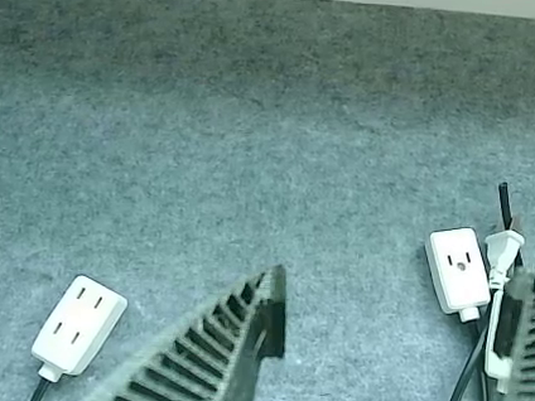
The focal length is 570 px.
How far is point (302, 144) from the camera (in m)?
0.400
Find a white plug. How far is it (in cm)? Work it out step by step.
Location: (454, 255)
Endpoints: (448, 231), (470, 319)
Apparent size = sqrt((470 - 448)^2 + (319 - 231)^2) = 91 px
Real size: about 5.4 cm
Distance from the camera = focal length * real size / apparent size = 570 * 5.4 / 91 = 33.8 cm
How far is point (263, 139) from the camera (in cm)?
39.9
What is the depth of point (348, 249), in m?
0.369
